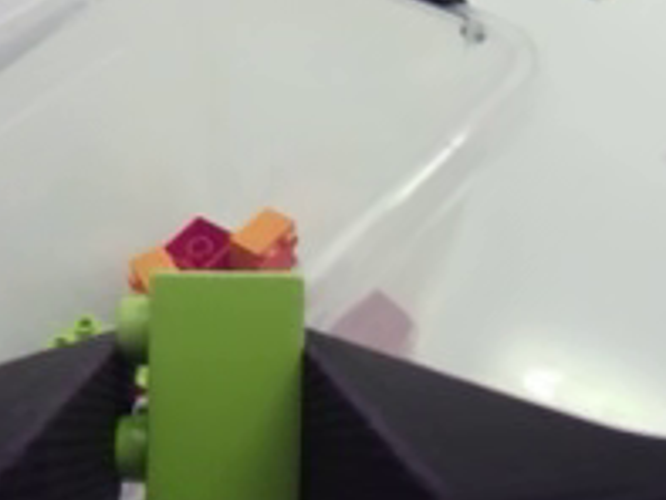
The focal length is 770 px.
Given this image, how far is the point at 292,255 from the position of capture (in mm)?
393

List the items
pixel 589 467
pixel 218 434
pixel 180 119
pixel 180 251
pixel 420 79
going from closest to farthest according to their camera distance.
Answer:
pixel 589 467 < pixel 218 434 < pixel 420 79 < pixel 180 119 < pixel 180 251

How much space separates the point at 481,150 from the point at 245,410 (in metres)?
0.15

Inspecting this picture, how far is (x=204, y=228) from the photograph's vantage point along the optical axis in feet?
1.34

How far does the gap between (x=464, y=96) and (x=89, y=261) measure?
199 millimetres

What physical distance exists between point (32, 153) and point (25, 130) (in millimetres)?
12

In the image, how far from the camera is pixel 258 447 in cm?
9.8

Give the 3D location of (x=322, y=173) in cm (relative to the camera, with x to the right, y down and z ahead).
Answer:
(-0.5, -3.6, 36.4)

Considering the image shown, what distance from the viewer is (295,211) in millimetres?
396

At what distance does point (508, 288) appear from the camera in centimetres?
40.6

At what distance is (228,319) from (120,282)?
1.000 feet

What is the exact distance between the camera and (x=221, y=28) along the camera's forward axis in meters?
0.35

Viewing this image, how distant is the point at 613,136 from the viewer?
481 millimetres

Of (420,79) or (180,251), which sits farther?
(180,251)

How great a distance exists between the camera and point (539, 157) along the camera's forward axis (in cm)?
47.3

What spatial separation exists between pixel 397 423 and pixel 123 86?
297 millimetres

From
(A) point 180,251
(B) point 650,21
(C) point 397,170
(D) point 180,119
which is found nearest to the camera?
(C) point 397,170

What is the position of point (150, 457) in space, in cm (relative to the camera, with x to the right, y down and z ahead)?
(-2.3, 2.8, 9.6)

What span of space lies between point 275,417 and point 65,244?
0.903 ft

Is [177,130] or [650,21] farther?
[650,21]

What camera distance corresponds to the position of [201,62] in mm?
361

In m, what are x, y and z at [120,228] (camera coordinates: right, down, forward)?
(-0.105, -0.010, 0.369)

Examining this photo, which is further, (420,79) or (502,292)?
(502,292)
